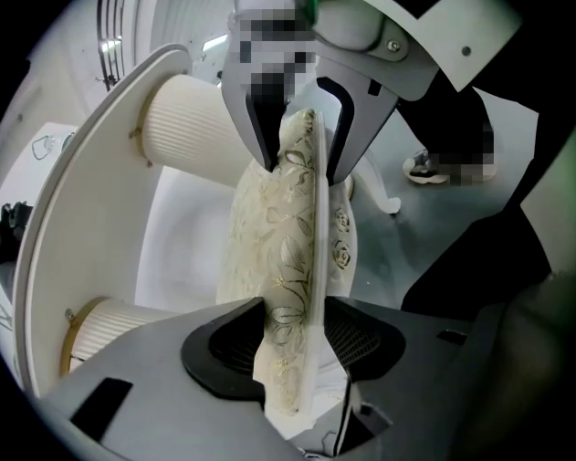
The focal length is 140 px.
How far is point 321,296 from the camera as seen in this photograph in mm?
87

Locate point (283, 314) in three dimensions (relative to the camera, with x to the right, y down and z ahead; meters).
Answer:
(-0.003, 0.055, 0.083)

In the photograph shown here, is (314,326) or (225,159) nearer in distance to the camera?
(314,326)

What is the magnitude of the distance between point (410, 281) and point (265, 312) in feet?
1.47

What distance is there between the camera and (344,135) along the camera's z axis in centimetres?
7.9

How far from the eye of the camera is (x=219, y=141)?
292 mm

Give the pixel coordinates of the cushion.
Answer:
(286, 235)

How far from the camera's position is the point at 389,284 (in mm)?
359

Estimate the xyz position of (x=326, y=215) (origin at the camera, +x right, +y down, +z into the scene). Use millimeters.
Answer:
(29, -11, 101)

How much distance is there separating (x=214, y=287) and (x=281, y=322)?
2.262 feet

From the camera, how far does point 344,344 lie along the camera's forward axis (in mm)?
62

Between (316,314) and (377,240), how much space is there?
444 millimetres

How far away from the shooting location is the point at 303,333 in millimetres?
80

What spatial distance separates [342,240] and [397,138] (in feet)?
2.01

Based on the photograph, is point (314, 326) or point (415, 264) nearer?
point (314, 326)

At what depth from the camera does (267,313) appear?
0.284 ft

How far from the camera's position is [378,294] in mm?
375

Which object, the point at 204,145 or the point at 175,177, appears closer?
the point at 204,145
